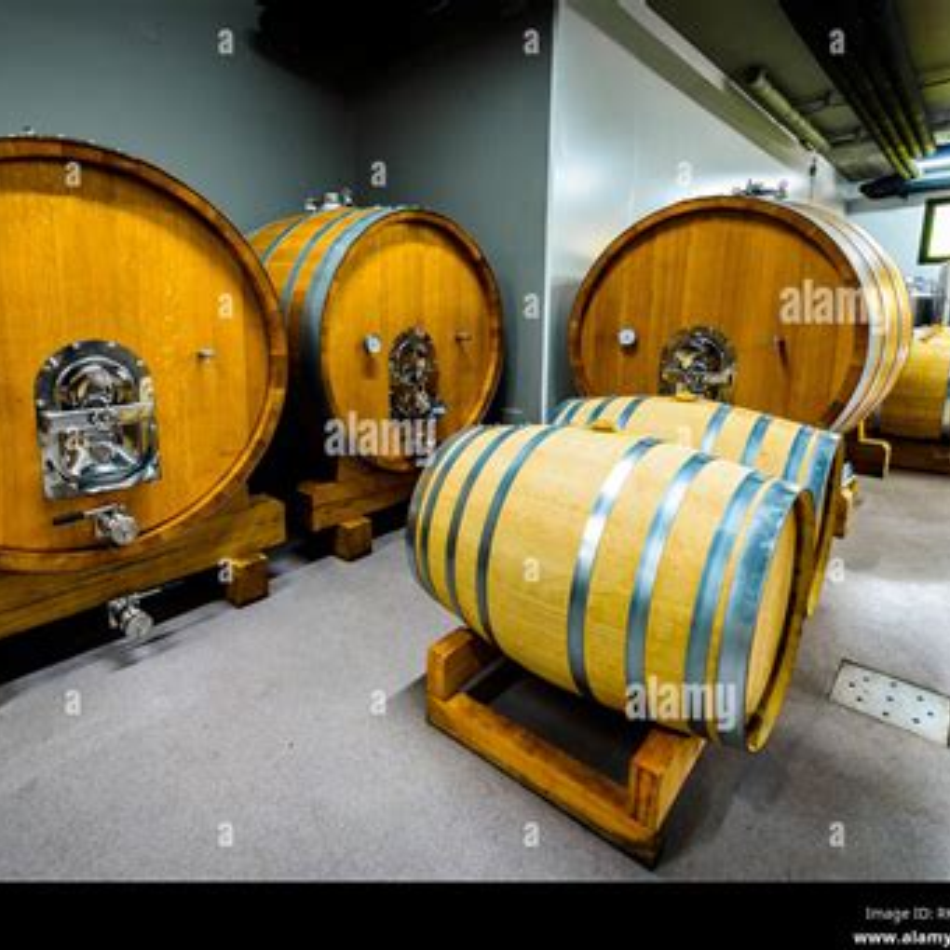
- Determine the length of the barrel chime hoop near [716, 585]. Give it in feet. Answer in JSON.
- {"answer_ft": 2.0}
